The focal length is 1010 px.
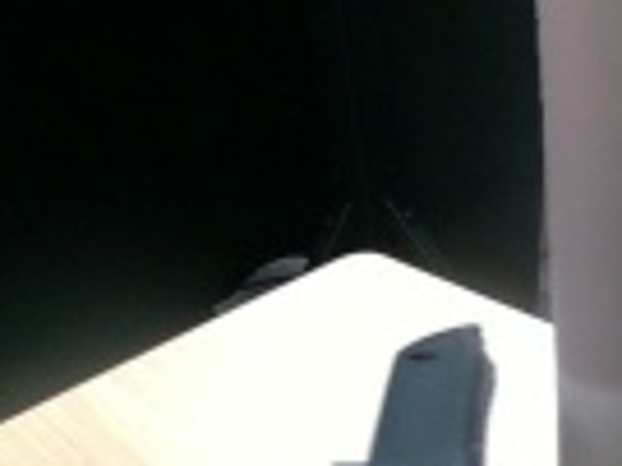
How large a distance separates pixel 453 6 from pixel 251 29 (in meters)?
0.35

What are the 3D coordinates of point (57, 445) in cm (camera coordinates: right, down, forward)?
(-14.7, 12.7, 62.0)

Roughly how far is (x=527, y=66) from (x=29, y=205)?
2.371 ft

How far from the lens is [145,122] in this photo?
1.58 meters

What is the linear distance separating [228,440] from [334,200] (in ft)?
4.15

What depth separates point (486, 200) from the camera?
159.2cm

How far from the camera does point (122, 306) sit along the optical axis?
1.62 m

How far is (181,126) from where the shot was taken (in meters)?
1.63

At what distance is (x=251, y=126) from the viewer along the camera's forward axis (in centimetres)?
170.7

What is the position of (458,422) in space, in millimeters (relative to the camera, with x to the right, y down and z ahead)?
(13, 17, 87)

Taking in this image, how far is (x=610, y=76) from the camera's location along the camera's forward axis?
3.02 inches

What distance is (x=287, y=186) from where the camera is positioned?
1783 millimetres

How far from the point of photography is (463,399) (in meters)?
0.09

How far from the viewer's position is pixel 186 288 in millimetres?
1688

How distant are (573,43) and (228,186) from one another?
163.3 centimetres

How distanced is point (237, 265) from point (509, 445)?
1228 millimetres

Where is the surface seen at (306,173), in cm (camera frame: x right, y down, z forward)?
(0.1, -10.1, 180.3)
